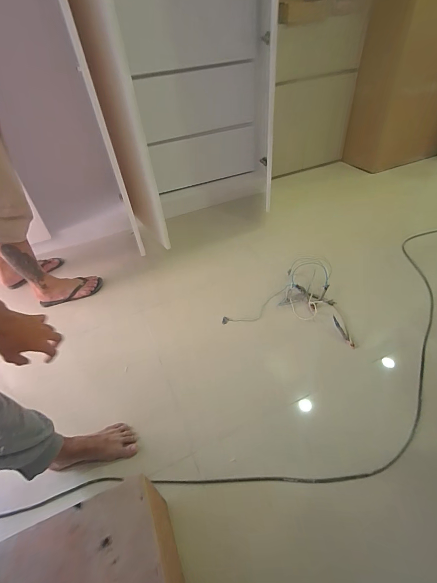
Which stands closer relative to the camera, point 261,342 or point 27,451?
point 27,451

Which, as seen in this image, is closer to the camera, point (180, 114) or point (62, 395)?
point (62, 395)

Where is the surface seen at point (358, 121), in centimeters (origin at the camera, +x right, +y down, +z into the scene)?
(96.7, -117.6, 200.5)

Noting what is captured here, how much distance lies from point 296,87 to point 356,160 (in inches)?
28.25

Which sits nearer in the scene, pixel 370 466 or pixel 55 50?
pixel 370 466

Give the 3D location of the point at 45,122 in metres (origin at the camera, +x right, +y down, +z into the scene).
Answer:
(-0.641, -0.626, 1.074)

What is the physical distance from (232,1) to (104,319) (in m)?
1.515

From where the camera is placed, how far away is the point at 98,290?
1.286 m

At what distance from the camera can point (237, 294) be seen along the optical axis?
1205mm

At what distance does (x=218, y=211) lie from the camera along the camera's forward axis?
1.744 metres

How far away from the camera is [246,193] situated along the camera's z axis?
1837 mm

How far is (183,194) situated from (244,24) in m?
0.843

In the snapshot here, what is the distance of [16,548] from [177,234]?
1317mm

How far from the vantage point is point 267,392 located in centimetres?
92.6

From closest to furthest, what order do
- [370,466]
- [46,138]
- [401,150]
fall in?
[370,466]
[46,138]
[401,150]

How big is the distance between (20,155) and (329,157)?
6.492ft

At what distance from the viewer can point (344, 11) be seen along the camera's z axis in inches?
63.50

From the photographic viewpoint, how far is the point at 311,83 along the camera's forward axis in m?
1.804

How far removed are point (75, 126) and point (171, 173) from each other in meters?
0.666

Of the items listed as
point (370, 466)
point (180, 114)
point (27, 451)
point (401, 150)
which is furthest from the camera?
point (401, 150)

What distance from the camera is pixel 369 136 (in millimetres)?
2041

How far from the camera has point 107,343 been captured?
42.61 inches

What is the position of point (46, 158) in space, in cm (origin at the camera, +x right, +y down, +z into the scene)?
(-69.3, -53.3, 116.4)
